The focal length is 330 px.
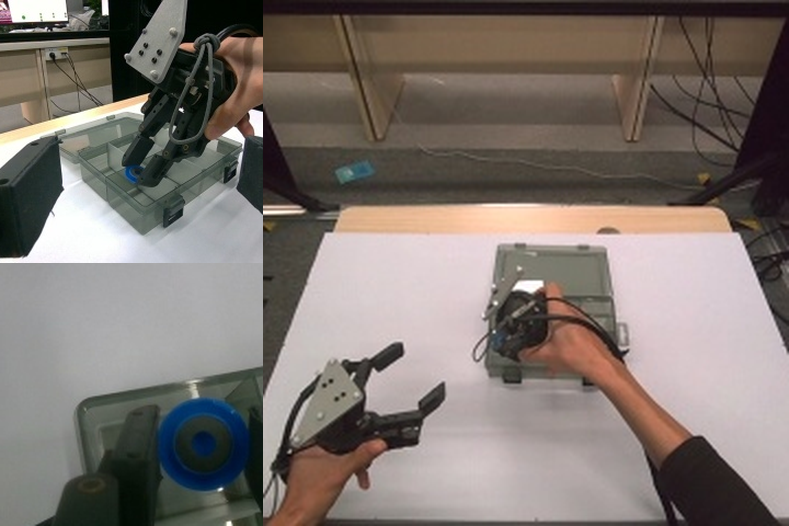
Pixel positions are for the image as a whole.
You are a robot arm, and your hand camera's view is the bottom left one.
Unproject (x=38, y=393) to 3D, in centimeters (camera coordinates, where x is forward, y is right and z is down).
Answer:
(15.9, -4.2, 0.0)

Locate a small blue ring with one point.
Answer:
[203, 442]

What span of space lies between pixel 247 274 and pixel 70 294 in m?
0.10

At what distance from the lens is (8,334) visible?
167 millimetres

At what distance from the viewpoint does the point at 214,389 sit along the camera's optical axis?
118 millimetres

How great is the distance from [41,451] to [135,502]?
91 millimetres

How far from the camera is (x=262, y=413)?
0.08 metres

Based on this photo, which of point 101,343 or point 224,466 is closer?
point 224,466

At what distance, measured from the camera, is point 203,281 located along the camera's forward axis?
17.7cm

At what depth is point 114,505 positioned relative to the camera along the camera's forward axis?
0.06 metres

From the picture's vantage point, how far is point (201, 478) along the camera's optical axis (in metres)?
0.08

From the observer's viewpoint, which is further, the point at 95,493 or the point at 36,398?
the point at 36,398

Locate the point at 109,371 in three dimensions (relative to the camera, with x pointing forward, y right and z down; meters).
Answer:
(0.162, -0.010, -0.011)

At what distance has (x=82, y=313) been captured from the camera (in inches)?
6.72

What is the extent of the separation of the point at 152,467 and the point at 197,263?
14.2 centimetres

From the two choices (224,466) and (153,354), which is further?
(153,354)

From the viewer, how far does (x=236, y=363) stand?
0.538 ft

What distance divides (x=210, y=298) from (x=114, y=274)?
0.172 feet
